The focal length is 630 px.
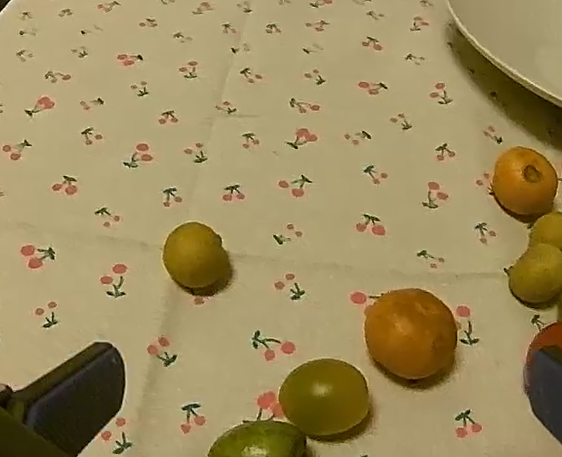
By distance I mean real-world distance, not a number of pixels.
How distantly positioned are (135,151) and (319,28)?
0.169 metres

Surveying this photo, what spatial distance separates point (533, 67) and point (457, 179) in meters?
0.125

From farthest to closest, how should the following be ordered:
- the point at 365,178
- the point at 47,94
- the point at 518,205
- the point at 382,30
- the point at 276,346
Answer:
the point at 382,30 > the point at 47,94 > the point at 365,178 > the point at 518,205 > the point at 276,346

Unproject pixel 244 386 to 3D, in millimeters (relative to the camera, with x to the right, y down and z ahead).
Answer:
(-15, 61, 237)

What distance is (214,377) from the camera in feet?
0.784

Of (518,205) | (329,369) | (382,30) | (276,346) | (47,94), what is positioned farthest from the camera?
(382,30)

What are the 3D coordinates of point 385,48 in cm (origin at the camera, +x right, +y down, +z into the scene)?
(6.8, -11.8, 39.4)

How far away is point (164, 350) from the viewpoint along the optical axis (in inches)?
9.67

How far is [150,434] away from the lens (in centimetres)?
22.0

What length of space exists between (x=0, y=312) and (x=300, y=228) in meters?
0.143

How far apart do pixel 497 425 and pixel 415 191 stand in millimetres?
131

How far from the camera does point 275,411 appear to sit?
0.231m

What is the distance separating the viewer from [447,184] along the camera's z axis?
31.6 cm

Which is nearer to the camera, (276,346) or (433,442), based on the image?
(433,442)

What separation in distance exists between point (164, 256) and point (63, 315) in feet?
0.166

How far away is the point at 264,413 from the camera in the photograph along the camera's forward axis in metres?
0.230

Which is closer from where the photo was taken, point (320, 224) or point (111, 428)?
point (111, 428)

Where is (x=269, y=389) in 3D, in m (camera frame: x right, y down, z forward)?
(-0.005, 0.063, 0.237)

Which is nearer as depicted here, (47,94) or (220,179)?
(220,179)

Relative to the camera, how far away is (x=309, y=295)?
0.878ft

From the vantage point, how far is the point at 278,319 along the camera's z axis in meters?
0.259

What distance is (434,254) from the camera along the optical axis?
0.932 ft

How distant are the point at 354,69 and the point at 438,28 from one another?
7.6 centimetres
